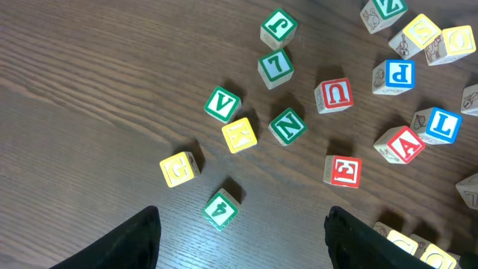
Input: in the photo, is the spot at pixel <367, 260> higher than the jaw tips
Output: no
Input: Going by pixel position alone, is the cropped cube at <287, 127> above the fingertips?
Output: yes
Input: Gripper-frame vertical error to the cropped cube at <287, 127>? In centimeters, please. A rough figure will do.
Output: down 3
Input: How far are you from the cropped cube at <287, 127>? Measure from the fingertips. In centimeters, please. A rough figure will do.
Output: 17
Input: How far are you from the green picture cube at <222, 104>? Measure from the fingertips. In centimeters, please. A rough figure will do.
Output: 18
